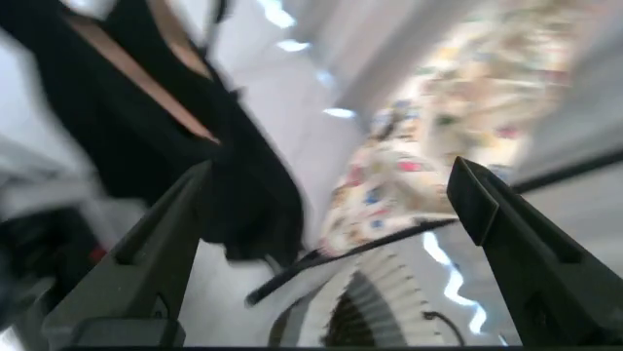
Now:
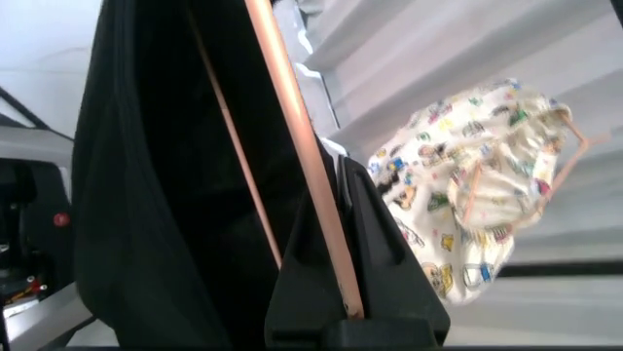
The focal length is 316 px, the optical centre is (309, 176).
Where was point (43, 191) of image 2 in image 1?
[76, 229]
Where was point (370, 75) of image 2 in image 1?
[357, 30]
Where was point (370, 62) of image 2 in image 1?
[353, 17]
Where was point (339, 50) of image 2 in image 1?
[318, 14]
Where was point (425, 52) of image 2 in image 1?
out of view
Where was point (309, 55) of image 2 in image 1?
[290, 29]
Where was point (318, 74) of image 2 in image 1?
[305, 46]
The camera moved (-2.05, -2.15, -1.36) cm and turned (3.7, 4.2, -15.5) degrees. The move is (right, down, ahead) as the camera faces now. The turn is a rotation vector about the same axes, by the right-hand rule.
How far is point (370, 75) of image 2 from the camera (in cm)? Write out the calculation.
In image 1: (357, 30)
Lens distortion: small
Without the rotation = (357, 30) rotated by (-3.7, -4.2, 15.5) degrees = (366, 70)
Shift in y = 70 - 75 = -5 px, too small to triangulate
Depth ~ 140.4 cm
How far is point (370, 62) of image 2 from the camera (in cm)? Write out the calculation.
In image 1: (353, 17)
Lens distortion: small
Without the rotation = (353, 17) rotated by (-3.7, -4.2, 15.5) degrees = (365, 57)
Shift in x = 365 - 370 = -5 px, too small to triangulate
Depth ~ 139.3 cm
